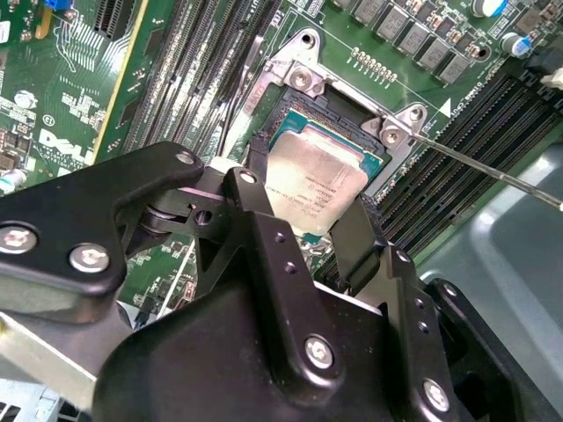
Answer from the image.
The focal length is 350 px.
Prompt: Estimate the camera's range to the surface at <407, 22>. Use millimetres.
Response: 128 mm

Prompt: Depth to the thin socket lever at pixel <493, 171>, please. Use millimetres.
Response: 107 mm

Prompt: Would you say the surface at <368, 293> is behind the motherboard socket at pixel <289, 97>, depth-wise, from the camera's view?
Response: no

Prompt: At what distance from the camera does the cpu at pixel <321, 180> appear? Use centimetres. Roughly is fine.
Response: 15 cm

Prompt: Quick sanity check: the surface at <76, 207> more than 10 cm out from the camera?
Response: no

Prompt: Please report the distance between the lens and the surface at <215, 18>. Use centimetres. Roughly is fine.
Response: 13 cm

